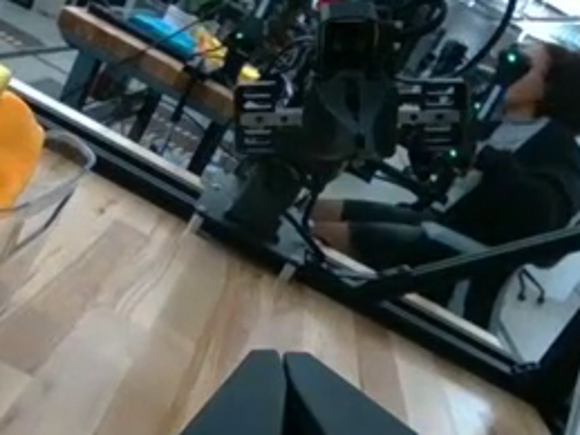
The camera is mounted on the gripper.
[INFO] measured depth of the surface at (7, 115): 406 mm
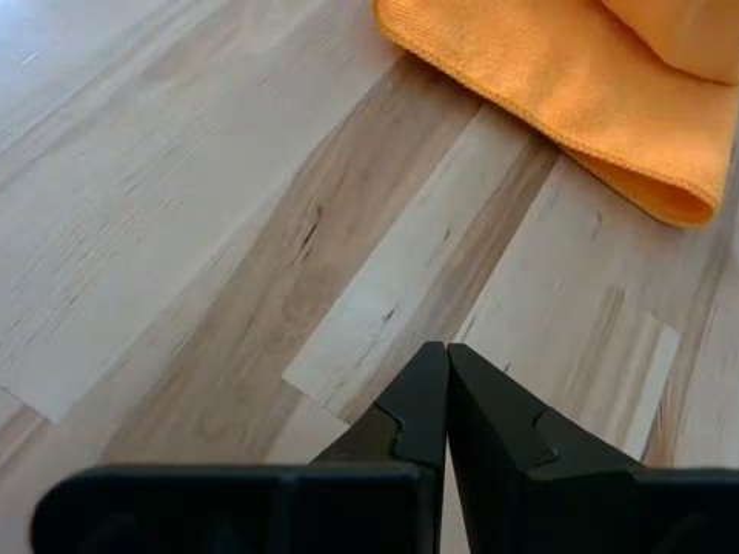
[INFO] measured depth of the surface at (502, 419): 69 mm
